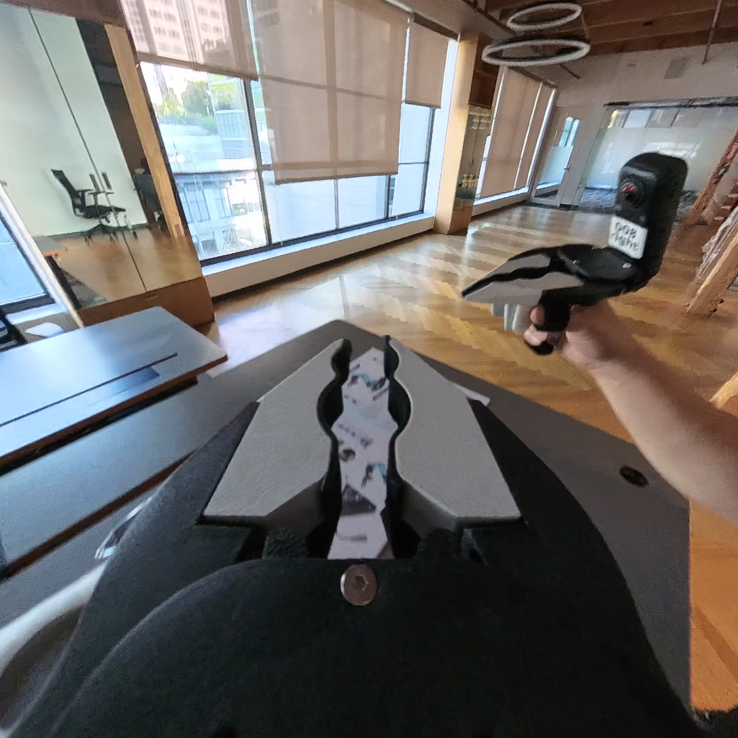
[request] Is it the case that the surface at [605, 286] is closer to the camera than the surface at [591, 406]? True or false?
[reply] True.
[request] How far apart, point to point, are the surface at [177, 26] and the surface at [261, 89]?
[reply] 0.76 metres.
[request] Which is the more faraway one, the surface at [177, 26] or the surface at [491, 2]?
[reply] The surface at [491, 2].
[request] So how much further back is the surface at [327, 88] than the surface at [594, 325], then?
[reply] 3.22 metres.
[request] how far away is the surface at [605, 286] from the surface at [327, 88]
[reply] 4.55 metres.
